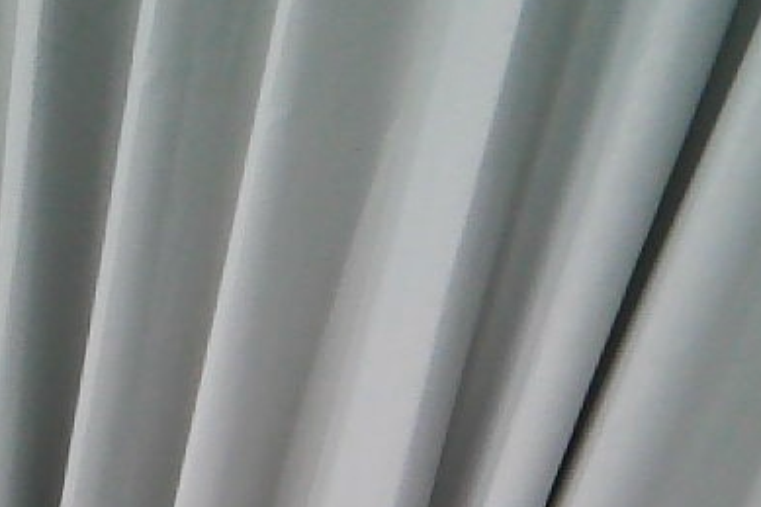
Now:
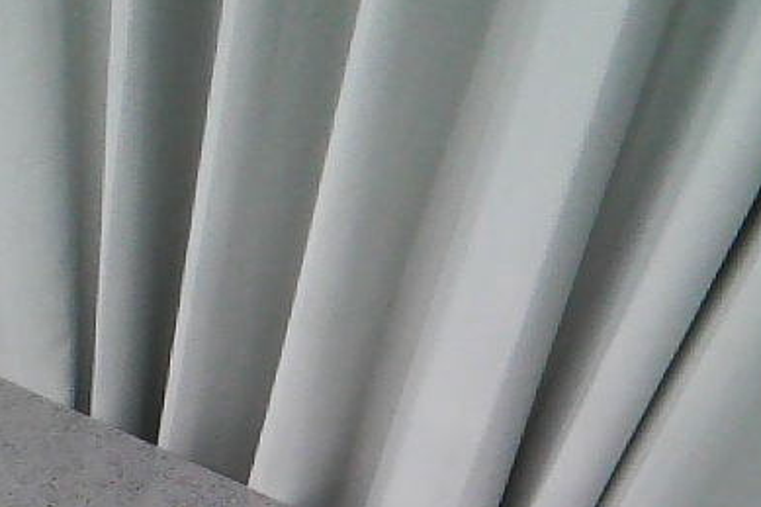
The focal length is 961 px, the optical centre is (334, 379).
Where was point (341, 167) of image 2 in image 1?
[211, 403]
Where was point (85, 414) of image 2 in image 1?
out of view
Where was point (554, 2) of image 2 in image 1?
[391, 262]
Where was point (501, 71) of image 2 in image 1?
[351, 317]
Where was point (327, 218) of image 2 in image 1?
[199, 449]
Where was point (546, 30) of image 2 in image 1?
[386, 284]
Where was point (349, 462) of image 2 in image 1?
out of view
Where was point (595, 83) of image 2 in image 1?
[431, 329]
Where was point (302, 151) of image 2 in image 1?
[175, 387]
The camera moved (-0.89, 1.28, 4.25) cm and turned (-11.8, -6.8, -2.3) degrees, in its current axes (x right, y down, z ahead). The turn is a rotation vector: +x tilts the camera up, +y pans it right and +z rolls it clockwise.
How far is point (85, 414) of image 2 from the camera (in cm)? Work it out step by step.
Match in image 1: out of view, so can't triangulate
Depth ≈ 79.6 cm
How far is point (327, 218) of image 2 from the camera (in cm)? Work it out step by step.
Match in image 1: (199, 449)
Lens distortion: small
Corrected for the turn = (199, 449) rotated by (11.8, 6.8, 2.3) degrees = (315, 247)
Shift in y = 247 − 218 = 29 px
Pixels from centre = 247 − 379 = -132 px
Depth = (focal length × move down − pixels from centre × move ahead) ÷ shift = (961 × 1.28 − (-132) × 4.25) ÷ 29 = (1230.08 − (-561)) ÷ 29 = 1791.08 ÷ 29 = 61.8 cm
